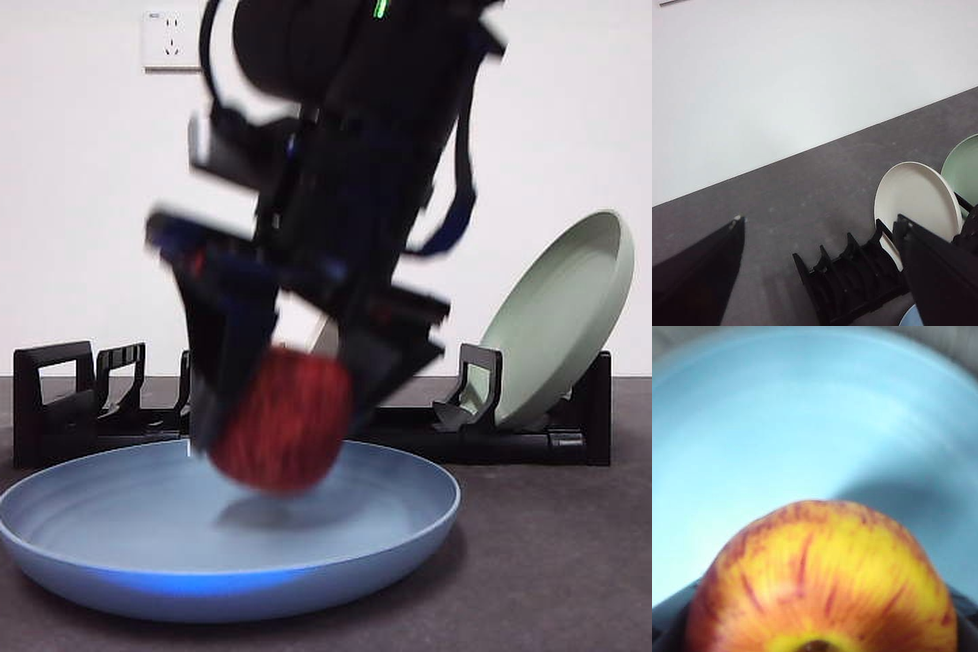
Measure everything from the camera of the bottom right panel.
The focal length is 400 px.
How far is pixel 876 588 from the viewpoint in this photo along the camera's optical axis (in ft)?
0.276

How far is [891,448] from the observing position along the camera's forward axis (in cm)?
16.6

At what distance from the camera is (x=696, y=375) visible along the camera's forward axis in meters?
0.170

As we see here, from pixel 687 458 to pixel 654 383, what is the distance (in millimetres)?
34

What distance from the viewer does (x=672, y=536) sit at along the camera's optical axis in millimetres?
183

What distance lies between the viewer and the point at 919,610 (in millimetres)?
86

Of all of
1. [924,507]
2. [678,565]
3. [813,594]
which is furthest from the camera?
[678,565]

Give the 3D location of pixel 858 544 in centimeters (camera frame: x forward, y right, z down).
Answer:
(8.8, 1.0, 1.2)

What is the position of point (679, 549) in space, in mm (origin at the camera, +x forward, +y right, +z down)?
(183, -62, 28)

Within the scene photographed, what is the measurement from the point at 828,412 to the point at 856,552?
0.097 metres

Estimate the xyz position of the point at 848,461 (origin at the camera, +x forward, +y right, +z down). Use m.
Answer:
(0.170, 0.014, -0.012)

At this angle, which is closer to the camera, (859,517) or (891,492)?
(859,517)

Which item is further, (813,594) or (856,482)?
(856,482)

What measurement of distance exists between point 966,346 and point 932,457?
53mm

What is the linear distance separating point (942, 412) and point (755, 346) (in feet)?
0.259

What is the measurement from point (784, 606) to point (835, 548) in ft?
0.054

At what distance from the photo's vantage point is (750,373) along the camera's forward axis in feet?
0.559

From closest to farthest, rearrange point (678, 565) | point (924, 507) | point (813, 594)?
point (813, 594)
point (924, 507)
point (678, 565)

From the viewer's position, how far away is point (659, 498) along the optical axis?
183 mm

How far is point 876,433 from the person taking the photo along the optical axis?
168mm

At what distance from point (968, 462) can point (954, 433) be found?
1.3cm

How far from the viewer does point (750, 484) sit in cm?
17.8

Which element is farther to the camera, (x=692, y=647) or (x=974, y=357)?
(x=974, y=357)
